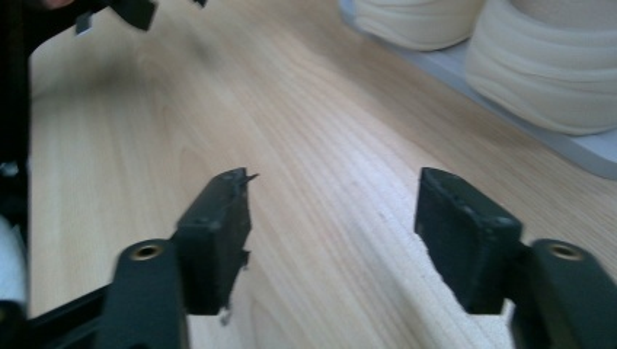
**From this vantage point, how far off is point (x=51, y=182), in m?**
0.254 metres.

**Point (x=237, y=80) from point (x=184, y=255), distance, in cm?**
21.9 centimetres.

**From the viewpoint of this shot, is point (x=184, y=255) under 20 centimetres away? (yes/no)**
Yes.

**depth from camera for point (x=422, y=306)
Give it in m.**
0.143 metres.

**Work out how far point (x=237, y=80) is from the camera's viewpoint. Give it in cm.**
26.2 centimetres.

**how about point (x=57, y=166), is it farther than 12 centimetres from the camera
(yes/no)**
Yes.

